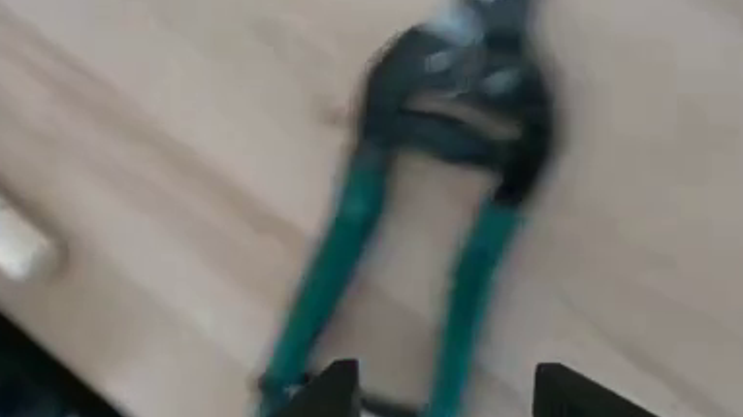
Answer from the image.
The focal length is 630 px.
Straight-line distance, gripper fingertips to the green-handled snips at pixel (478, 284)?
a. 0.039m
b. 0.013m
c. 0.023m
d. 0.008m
a
